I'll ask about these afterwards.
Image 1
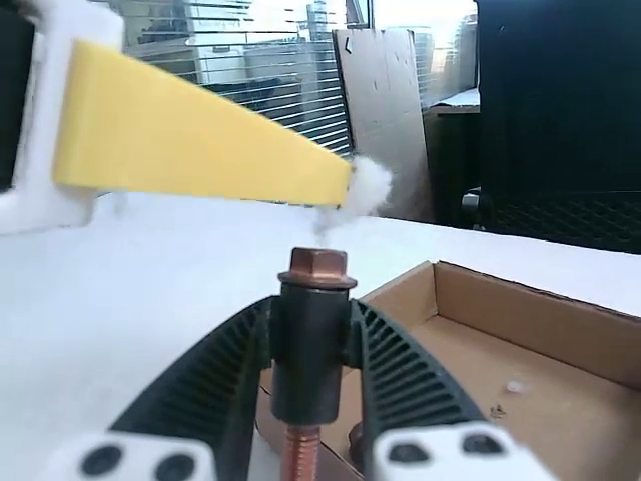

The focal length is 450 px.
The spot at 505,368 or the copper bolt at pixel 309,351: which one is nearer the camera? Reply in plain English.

The nearer one is the copper bolt at pixel 309,351.

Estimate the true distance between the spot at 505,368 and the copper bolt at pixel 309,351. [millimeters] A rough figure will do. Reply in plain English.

Looks like 197 mm.

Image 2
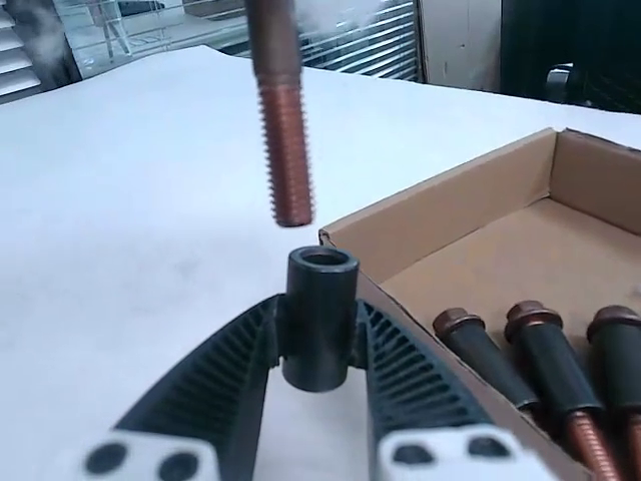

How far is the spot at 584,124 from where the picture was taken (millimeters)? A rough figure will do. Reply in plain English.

Depth: 343 mm.

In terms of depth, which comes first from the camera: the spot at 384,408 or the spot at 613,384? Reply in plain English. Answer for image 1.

Pretty sure it's the spot at 384,408.

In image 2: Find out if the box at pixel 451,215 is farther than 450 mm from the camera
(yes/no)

no

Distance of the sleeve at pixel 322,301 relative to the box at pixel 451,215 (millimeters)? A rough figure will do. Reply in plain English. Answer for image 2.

About 139 mm.

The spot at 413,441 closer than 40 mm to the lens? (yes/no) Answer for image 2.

no

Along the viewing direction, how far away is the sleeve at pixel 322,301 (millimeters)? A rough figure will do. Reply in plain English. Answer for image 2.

That's 115 mm.

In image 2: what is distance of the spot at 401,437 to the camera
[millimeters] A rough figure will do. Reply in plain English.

I'd estimate 76 mm.

